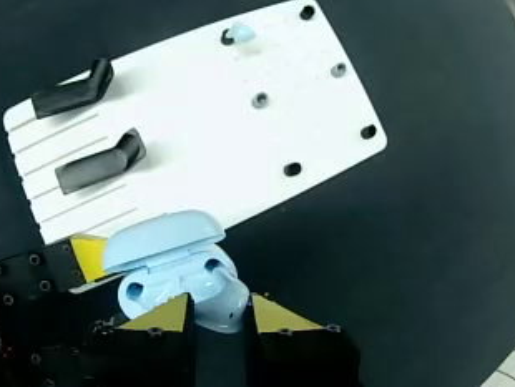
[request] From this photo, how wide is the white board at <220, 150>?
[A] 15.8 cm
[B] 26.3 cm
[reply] [A] 15.8 cm
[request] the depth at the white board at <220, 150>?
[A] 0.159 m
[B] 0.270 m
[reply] [B] 0.270 m
